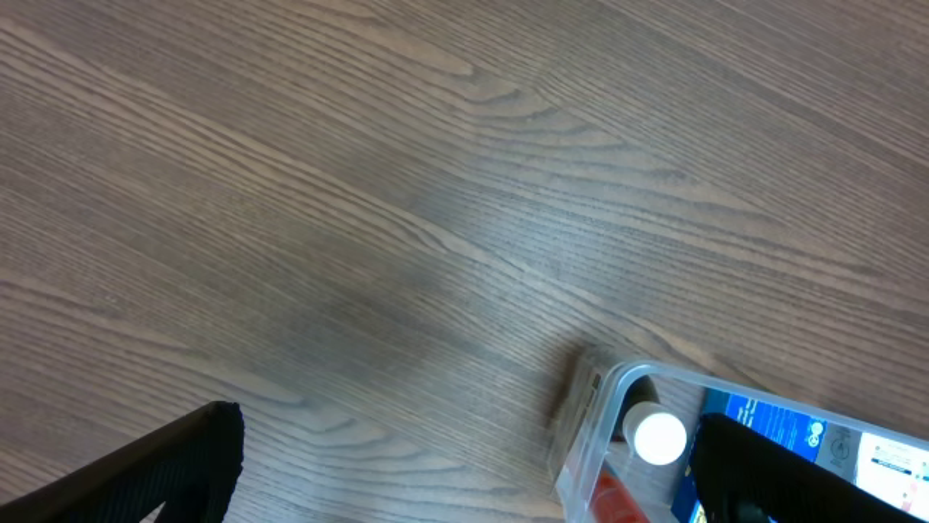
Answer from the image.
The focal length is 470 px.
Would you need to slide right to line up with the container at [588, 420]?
yep
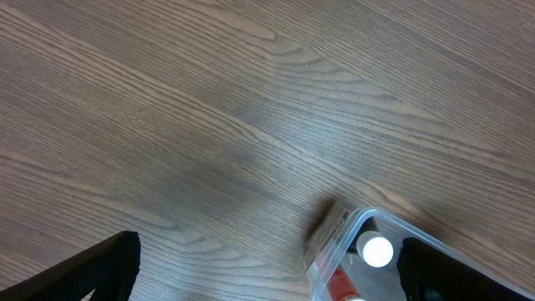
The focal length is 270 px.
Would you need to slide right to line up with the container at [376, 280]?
yep
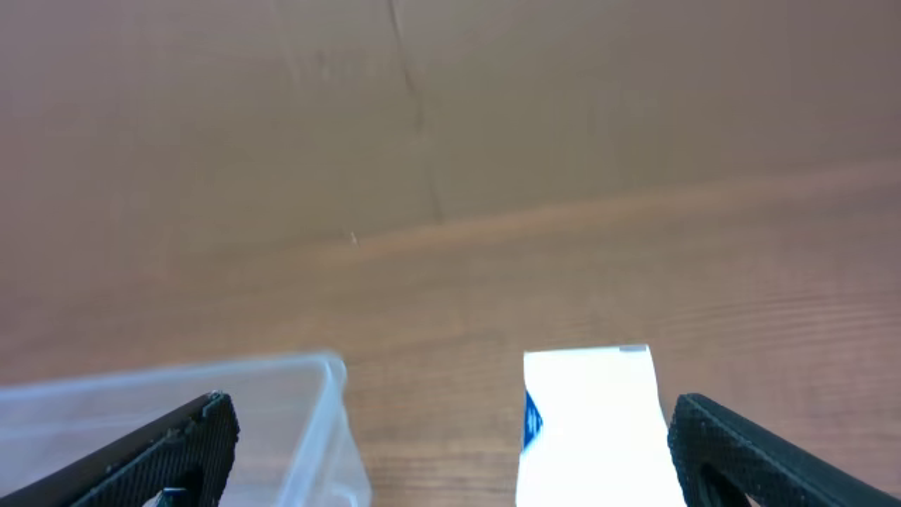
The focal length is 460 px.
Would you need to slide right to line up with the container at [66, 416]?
nope
